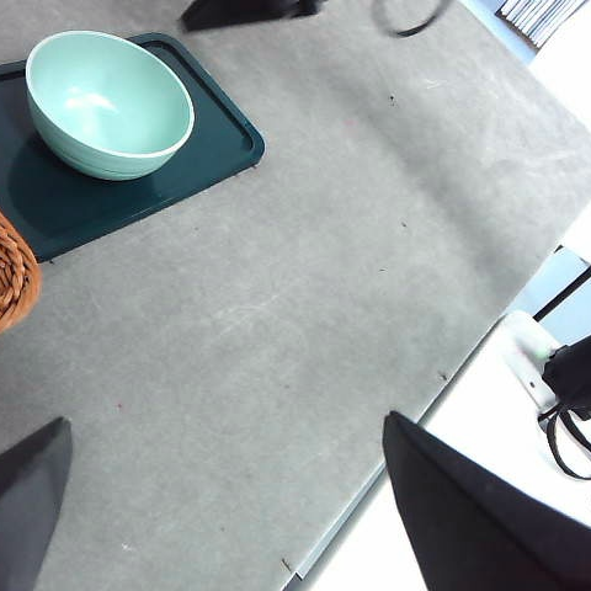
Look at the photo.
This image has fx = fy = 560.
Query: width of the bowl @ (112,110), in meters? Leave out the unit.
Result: 0.121
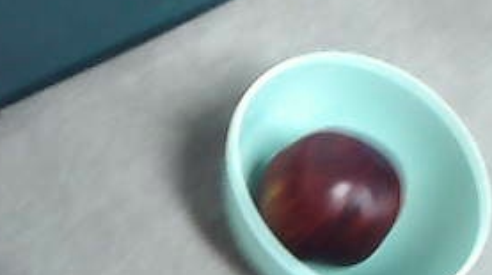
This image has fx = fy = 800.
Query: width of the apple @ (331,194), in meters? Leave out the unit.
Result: 0.059
